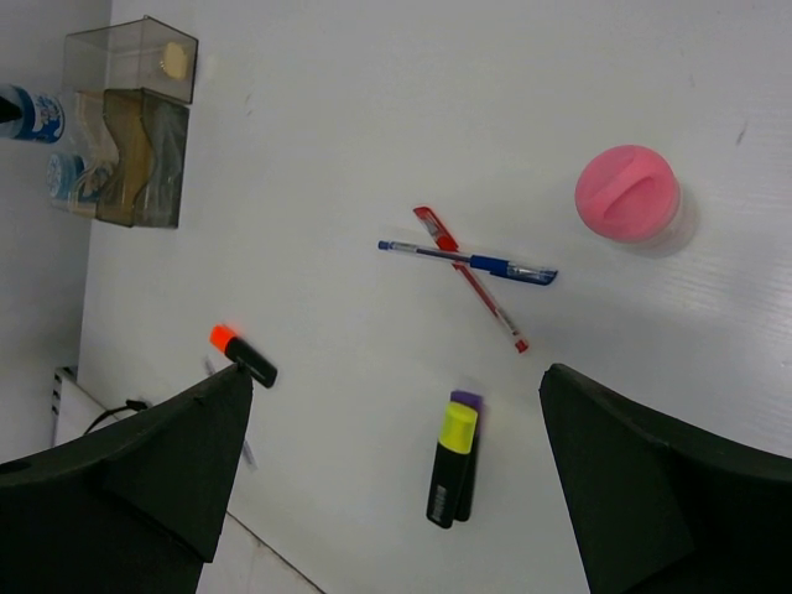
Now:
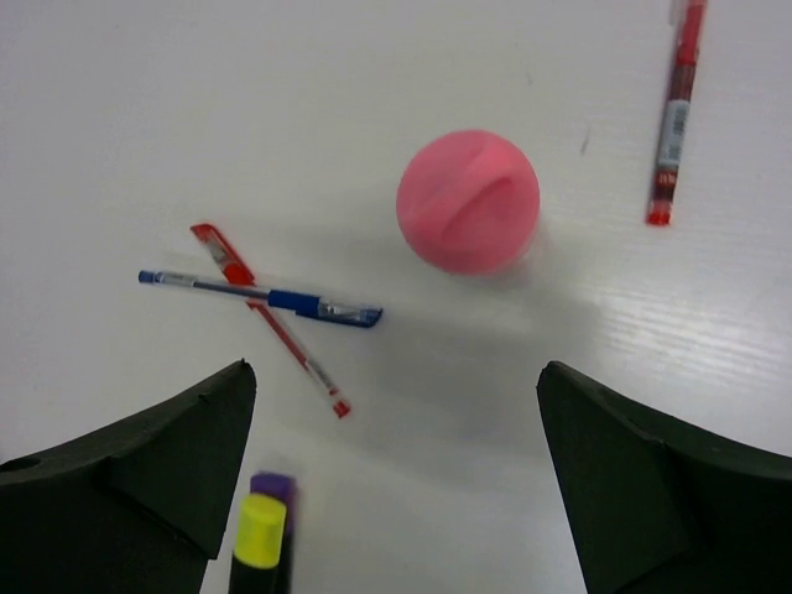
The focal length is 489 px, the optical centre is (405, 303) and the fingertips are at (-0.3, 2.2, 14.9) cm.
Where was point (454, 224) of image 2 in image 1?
[612, 208]
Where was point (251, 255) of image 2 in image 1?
[457, 229]
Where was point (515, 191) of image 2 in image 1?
[656, 185]
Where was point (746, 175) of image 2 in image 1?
out of view
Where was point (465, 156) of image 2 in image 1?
[623, 163]
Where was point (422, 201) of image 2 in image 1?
[593, 191]
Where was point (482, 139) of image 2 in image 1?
[635, 152]
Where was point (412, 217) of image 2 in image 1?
[585, 202]
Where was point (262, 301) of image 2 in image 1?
[465, 263]
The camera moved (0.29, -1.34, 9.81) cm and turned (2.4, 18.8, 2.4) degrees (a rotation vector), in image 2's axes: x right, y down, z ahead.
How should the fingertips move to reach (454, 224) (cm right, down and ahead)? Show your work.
Match in image 1: (612, 208)
Lens distortion: small, but the point shifts too little to triangulate reliably
Depth ~ 13.3 cm
Right of the camera = (x - centre x) * depth / focal length = (454 - 405) * 13.3 / 489 = 1.3 cm
Down from the camera = (y - centre y) * depth / focal length = (224 - 303) * 13.3 / 489 = -2.1 cm
Offset = (right, down, depth) - fingertips = (1.3, -2.1, 13.3) - (-0.3, 2.2, 14.9) = (1.6, -4.3, -1.6) cm
Between the fingers? no
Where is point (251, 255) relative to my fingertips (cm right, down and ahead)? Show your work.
Match in image 1: (457, 229)
Lens distortion: small
Without the rotation = (457, 229) rotated by (-2.4, -18.8, -2.4) degrees = (292, 250)
Disparity in x = 292 - 251 = 41 px
Pixels from centre = 292 - 405 = -113 px
Depth = (focal length * move right - pixels from centre * move ahead) / disparity = (489 * 0.29 - (-113) * 9.81) / 41 = (141.81 - (-1108.53)) / 41 = 1250.34 / 41 = 30.5 cm
Right of the camera = (x - centre x) * depth / focal length = (251 - 405) * 30.5 / 489 = -9.6 cm
Down from the camera = (y - centre y) * depth / focal length = (255 - 303) * 30.5 / 489 = -3.0 cm
Offset = (right, down, depth) - fingertips = (-9.6, -3.0, 30.5) - (-0.3, 2.2, 14.9) = (-9.3, -5.2, 15.6) cm
Between the fingers? no
